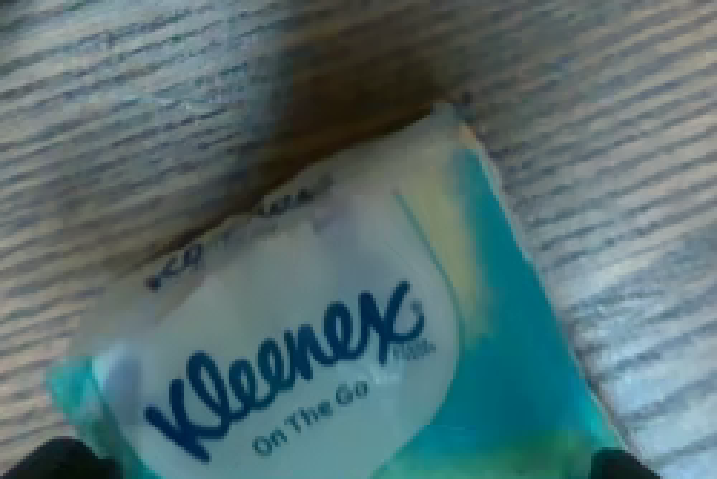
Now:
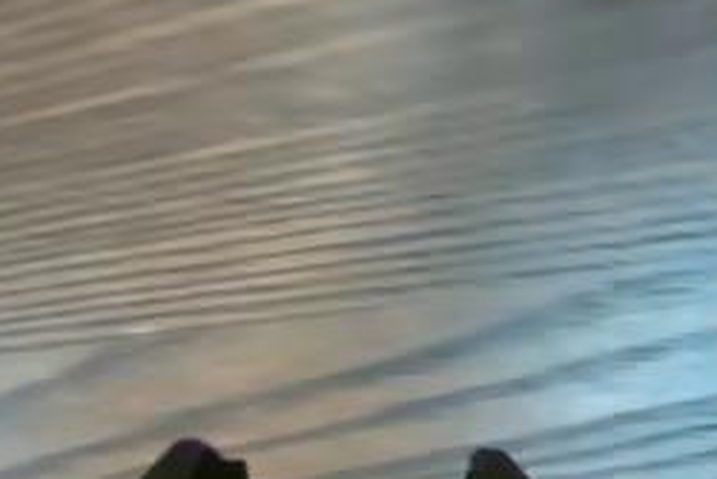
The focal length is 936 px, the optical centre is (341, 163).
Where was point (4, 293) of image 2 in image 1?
out of view
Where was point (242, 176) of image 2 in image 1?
out of view
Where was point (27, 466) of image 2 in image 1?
out of view
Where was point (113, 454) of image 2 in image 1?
out of view
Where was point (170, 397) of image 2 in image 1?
out of view
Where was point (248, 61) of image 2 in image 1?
out of view
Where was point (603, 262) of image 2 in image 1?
out of view
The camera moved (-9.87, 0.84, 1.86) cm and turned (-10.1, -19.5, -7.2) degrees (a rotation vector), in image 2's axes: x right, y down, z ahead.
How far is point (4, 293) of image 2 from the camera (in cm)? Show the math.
In image 1: out of view, so can't triangulate
Estimated depth ~ 19.7 cm
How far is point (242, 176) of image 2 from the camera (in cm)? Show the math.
In image 1: out of view, so can't triangulate
Estimated depth ~ 16.5 cm
